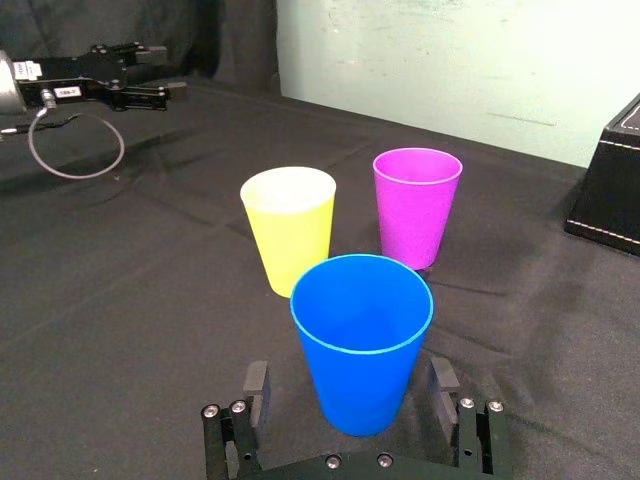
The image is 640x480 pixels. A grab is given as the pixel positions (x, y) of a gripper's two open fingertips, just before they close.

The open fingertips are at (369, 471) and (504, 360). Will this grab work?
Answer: No

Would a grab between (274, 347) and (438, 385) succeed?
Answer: Yes

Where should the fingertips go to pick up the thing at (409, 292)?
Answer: [[274, 332], [447, 340]]

